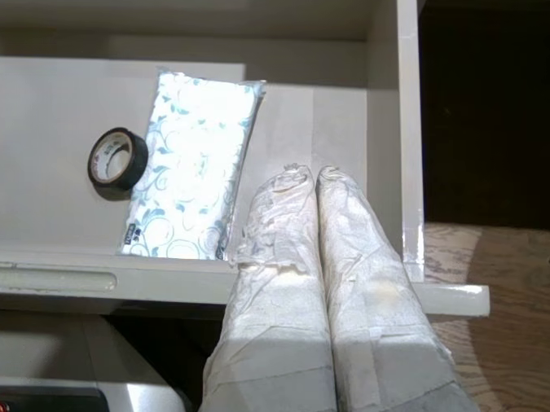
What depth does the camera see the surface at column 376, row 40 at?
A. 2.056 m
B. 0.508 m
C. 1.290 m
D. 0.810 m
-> B. 0.508 m
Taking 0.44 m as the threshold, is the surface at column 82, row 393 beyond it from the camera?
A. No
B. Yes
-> B. Yes
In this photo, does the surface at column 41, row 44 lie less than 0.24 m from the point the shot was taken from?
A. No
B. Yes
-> A. No
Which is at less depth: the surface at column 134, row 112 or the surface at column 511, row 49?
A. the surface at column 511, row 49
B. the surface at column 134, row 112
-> B. the surface at column 134, row 112
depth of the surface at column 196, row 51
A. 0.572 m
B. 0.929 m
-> A. 0.572 m
